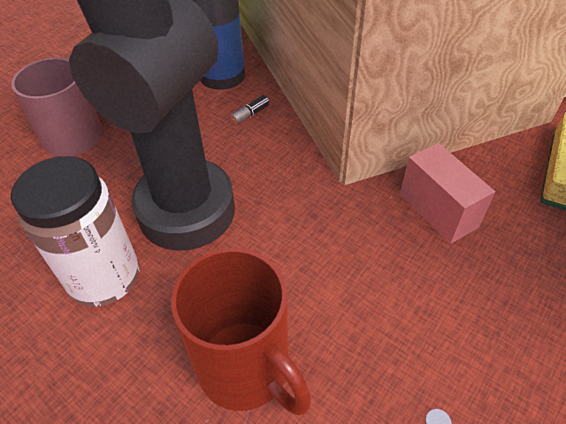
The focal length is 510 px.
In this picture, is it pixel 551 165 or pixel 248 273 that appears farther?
pixel 551 165

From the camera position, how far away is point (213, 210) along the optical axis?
465 mm

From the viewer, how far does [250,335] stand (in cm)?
42.1

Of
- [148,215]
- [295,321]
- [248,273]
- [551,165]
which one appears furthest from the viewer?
[551,165]

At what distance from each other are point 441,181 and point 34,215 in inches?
13.14

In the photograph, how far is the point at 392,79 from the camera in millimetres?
443

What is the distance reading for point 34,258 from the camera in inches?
18.81

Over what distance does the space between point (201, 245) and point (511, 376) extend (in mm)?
285

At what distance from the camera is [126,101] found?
0.351 meters

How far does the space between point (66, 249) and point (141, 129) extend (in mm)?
104

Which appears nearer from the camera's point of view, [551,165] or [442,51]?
[442,51]

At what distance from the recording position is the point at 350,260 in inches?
18.53

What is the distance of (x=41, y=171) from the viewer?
0.373 metres

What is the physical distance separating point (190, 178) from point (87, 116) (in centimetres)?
18.7

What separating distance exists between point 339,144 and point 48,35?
480 millimetres

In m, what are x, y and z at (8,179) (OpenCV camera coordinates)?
(-0.293, -0.034, 0.543)

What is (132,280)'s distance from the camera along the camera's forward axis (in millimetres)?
445

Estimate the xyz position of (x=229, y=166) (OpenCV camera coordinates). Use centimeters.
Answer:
(-5.8, -4.9, 55.0)

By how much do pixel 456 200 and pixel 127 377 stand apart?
31.2cm

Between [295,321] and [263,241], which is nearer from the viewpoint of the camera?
[295,321]

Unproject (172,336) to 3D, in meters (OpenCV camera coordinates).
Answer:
(-0.093, 0.105, 0.425)

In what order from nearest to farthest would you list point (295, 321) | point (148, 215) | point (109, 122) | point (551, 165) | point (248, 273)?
point (248, 273) < point (295, 321) < point (148, 215) < point (551, 165) < point (109, 122)

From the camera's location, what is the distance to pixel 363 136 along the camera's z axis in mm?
484
